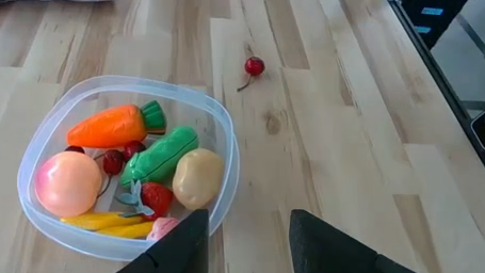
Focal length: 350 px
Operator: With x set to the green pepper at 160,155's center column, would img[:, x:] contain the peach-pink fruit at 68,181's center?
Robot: no
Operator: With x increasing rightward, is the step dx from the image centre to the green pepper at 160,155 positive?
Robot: no
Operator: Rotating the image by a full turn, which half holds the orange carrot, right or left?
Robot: left
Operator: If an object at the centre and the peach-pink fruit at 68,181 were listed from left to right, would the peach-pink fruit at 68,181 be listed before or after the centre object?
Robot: before
